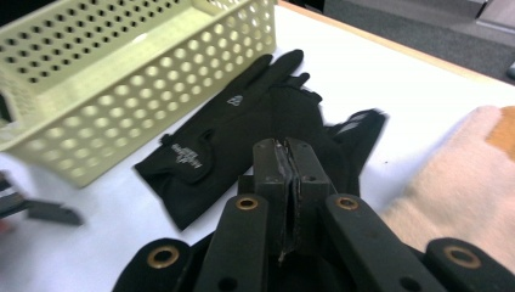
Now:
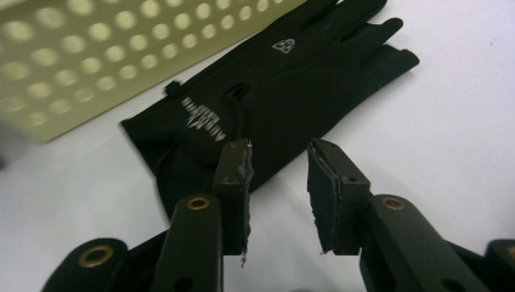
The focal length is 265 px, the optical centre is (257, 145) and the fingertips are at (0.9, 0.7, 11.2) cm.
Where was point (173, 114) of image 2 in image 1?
[167, 155]
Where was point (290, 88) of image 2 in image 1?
[240, 128]
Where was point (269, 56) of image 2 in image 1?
[225, 108]
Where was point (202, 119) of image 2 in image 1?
[186, 156]
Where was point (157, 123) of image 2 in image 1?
[157, 163]
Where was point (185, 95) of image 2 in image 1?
[173, 142]
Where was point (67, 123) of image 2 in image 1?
[96, 172]
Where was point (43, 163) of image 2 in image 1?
[83, 201]
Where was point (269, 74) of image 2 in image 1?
[226, 121]
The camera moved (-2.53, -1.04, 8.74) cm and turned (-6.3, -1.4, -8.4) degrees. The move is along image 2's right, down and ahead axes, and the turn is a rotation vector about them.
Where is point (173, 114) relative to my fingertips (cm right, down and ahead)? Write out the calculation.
Match in image 1: (167, 155)
Lens distortion: small
Corrected for the turn = (167, 155) rotated by (6.3, 1.4, 8.4) degrees = (175, 113)
Disparity in x = 175 - 173 = 2 px, too small to triangulate
Estimated depth ~ 16.3 cm
Right of the camera = (x - centre x) * depth / focal length = (173 - 257) * 16.3 / 265 = -5.2 cm
Down from the camera = (y - centre y) * depth / focal length = (114 - 145) * 16.3 / 265 = -1.9 cm
From the fingertips = (right, down, depth) - fingertips = (-5.2, -1.9, 16.3) - (0.9, 0.7, 11.2) = (-6.1, -2.6, 5.1) cm
Between the fingers? no
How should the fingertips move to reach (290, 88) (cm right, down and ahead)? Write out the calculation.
Match in image 1: (240, 128)
Lens distortion: small
Corrected for the turn = (240, 128) rotated by (6.3, 1.4, 8.4) degrees = (251, 97)
Disparity in x = 251 - 290 = -39 px
Pixels from centre = 251 - 257 = -6 px
Depth = (focal length * move right - pixels from centre * move ahead) / disparity = (265 * (-2.53) - (-6) * 8.74) / (-39) = (-670.45 - (-52.44)) / (-39) = -618.01 / (-39) = 15.8 cm
Right of the camera = (x - centre x) * depth / focal length = (290 - 257) * 15.8 / 265 = 2.0 cm
Down from the camera = (y - centre y) * depth / focal length = (88 - 145) * 15.8 / 265 = -3.4 cm
From the fingertips = (right, down, depth) - fingertips = (2.0, -3.4, 15.8) - (0.9, 0.7, 11.2) = (1.1, -4.1, 4.6) cm
Between the fingers? no
